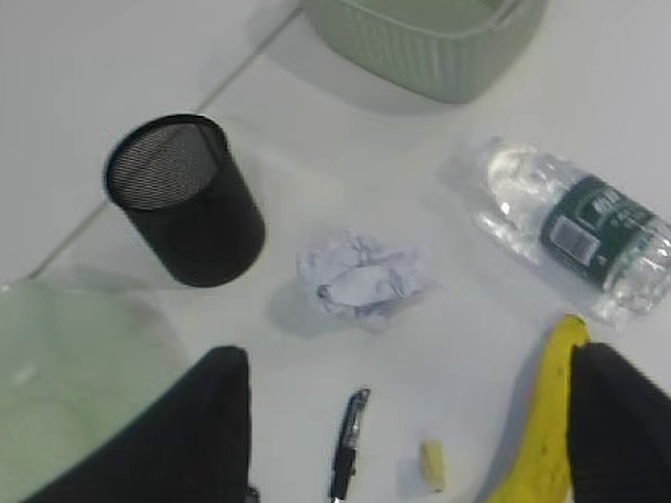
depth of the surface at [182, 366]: 53.5 cm
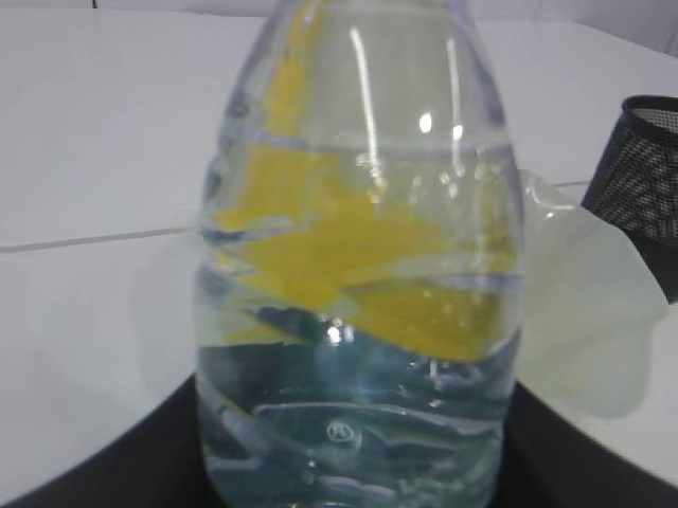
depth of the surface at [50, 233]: 32.0 cm
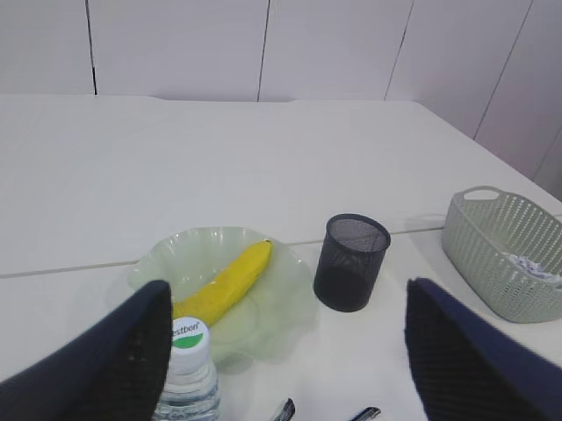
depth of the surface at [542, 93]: 146.8 cm
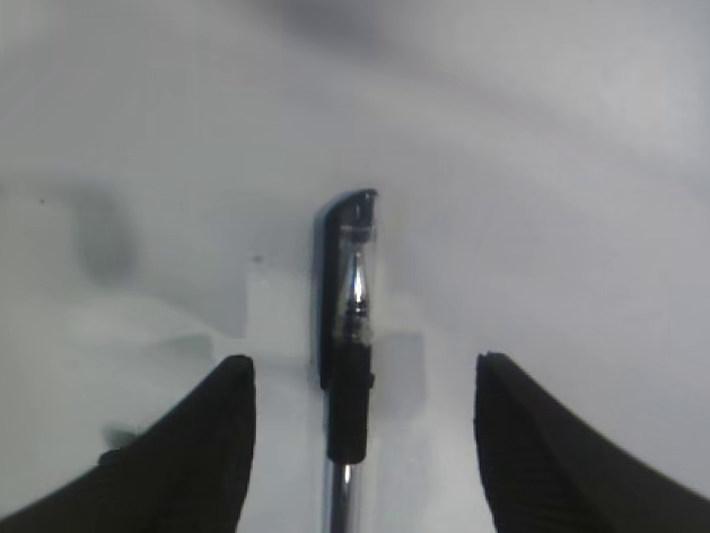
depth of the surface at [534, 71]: 13.2 cm
